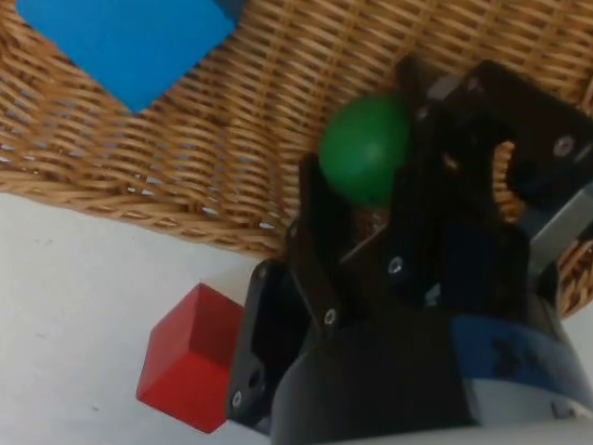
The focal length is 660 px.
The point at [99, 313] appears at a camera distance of 37.6 cm.
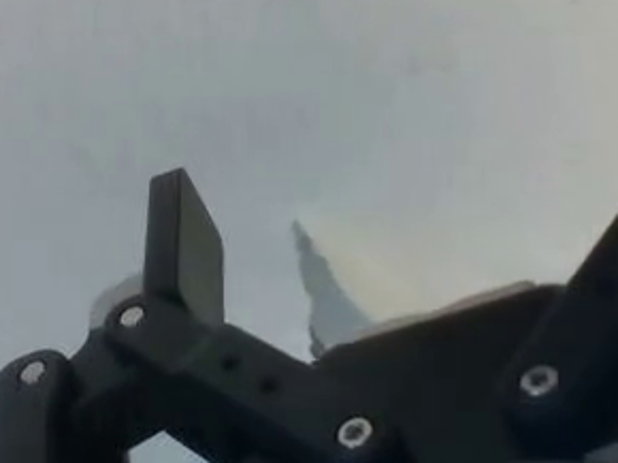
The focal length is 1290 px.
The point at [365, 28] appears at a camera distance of 53.0 cm.
